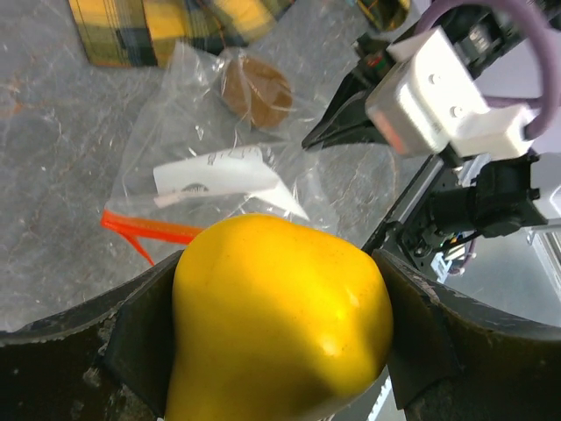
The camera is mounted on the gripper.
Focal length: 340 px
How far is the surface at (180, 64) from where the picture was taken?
30.6 cm.

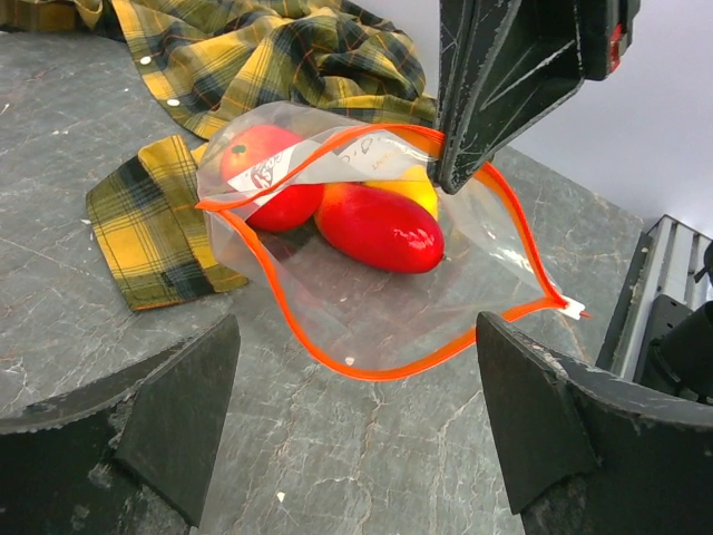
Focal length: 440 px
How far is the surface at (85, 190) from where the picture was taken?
35.1 cm.

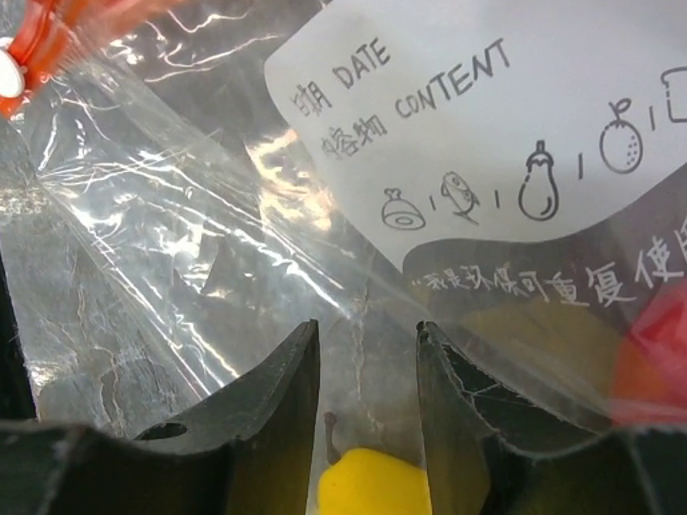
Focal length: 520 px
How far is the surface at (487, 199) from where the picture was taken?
9.8 cm.

